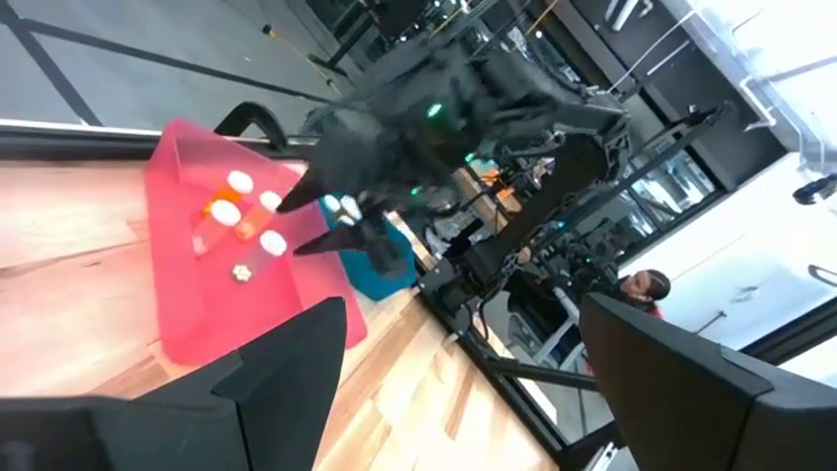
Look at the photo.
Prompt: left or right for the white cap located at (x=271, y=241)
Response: Left

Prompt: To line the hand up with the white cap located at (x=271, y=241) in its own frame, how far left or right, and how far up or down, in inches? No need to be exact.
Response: Left by 7 inches, down by 4 inches

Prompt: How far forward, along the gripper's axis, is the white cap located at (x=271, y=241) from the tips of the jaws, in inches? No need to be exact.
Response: 13 inches

